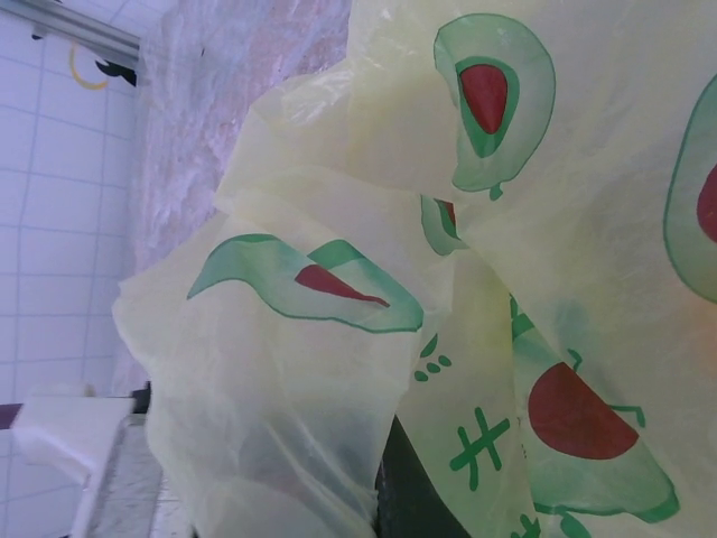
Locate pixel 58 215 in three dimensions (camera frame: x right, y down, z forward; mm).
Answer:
(-484, -86, 691)

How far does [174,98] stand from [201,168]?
15.4cm

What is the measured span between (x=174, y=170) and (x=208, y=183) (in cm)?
11.0

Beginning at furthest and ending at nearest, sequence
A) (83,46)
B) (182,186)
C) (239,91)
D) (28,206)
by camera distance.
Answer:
(83,46) > (28,206) > (182,186) > (239,91)

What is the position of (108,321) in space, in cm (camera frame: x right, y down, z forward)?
(-43.4, 8.8, 74.2)

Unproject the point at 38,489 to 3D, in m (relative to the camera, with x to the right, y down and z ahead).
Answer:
(-0.512, 0.347, 0.685)

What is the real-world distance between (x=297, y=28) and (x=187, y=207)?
0.25 m

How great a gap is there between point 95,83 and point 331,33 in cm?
57.8

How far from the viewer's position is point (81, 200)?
71.2 cm

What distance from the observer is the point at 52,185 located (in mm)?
684

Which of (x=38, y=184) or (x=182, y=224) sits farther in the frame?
(x=38, y=184)

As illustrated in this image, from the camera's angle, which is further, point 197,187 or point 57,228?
point 57,228

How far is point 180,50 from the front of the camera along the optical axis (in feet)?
1.90

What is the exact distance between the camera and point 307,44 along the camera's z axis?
36.9cm

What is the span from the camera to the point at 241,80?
17.69 inches

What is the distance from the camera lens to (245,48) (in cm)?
44.6

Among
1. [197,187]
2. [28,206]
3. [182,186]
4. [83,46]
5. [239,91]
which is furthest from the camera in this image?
[83,46]

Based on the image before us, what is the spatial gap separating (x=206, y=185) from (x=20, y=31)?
458mm

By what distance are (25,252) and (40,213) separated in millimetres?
65

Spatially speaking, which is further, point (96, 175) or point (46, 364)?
point (96, 175)

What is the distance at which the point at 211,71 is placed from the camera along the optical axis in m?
0.50

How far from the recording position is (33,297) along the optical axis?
669mm

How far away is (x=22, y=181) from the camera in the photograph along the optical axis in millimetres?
659
